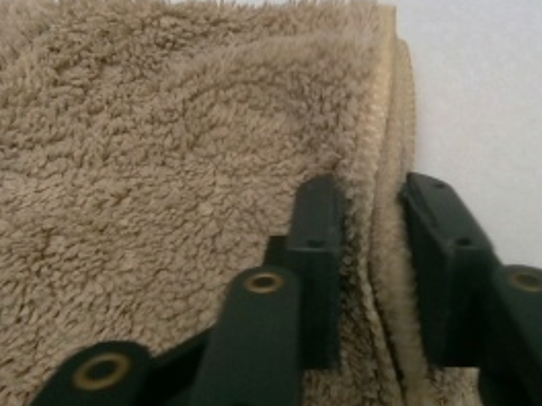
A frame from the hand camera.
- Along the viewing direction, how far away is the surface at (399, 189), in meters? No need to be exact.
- It's roughly 0.10 m from the lens.
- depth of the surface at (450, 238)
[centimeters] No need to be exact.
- Around 7 cm.
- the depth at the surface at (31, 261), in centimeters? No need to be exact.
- Somewhere near 10 cm.
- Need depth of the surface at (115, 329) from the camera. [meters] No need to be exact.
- Estimated at 0.10 m.
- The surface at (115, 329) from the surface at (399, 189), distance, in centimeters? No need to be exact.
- About 7 cm, straight-line.
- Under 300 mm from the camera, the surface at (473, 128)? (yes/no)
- yes
